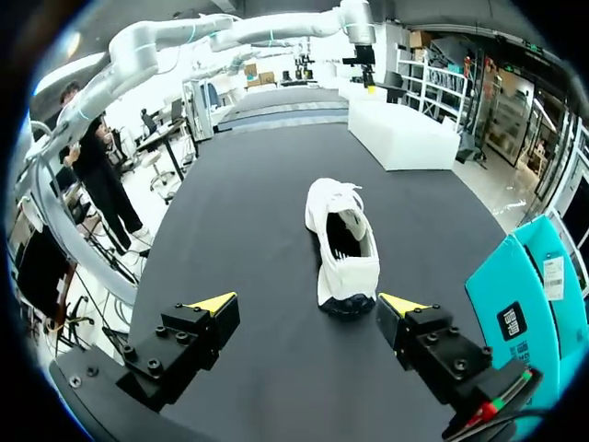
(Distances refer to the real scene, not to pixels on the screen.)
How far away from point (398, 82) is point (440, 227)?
4.58 meters

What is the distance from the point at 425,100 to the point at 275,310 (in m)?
4.49

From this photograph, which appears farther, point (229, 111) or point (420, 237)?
point (229, 111)

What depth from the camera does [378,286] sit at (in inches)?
11.80

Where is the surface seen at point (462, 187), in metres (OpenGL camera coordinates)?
(0.523, 0.133, -0.492)

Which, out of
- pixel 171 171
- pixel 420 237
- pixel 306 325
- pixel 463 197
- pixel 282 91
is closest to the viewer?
pixel 306 325

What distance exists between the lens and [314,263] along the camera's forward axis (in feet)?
1.11

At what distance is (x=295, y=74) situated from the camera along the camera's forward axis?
3.01 m

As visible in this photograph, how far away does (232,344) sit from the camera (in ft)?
0.78

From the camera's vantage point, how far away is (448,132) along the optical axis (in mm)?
471

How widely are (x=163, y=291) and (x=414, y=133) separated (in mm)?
735

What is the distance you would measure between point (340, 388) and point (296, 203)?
384 mm

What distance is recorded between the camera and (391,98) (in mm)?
2767

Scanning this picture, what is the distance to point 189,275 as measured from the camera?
0.32m

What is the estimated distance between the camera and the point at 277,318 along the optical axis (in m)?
0.27

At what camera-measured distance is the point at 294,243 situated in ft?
1.22

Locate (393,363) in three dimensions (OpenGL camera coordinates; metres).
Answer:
(0.124, -0.198, -0.209)

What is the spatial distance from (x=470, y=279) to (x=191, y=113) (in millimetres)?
2482

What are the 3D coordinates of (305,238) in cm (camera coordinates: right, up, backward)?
(-0.6, -2.4, -37.7)

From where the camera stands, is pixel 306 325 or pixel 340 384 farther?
pixel 306 325

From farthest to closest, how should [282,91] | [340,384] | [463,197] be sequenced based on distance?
[282,91] → [463,197] → [340,384]

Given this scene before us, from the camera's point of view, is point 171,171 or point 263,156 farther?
point 171,171

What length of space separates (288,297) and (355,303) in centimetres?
11.8
